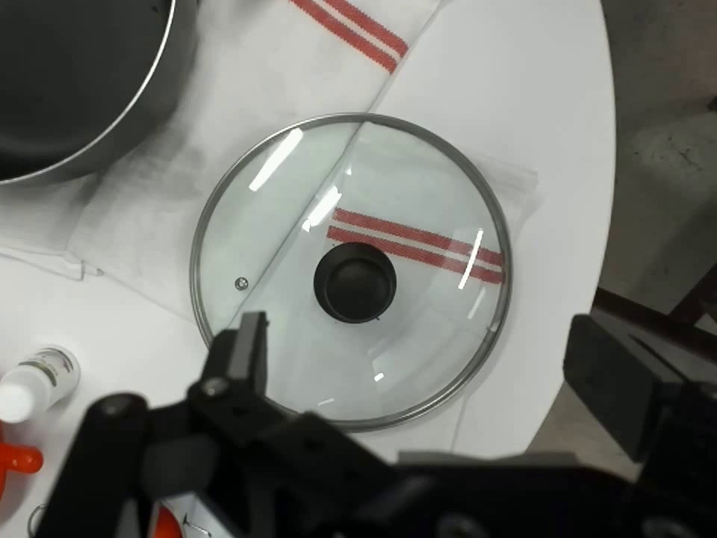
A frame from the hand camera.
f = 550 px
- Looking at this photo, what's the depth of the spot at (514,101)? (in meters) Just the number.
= 0.430
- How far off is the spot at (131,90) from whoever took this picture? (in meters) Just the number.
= 0.395
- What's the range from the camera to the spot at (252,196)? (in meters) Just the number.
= 0.415
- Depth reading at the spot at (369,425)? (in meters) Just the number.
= 0.441
